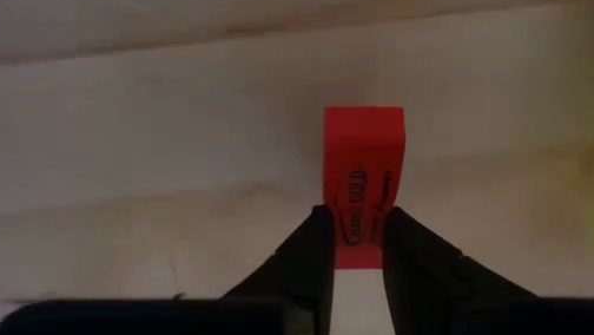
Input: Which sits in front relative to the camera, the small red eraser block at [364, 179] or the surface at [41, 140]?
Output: small red eraser block at [364, 179]
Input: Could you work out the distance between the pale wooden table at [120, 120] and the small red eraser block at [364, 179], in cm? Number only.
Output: 6.9
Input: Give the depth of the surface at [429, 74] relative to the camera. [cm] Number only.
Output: 10.1
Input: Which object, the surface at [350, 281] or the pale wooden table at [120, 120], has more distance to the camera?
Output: surface at [350, 281]
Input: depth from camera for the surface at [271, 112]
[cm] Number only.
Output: 10.7
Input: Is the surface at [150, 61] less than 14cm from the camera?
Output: Yes.
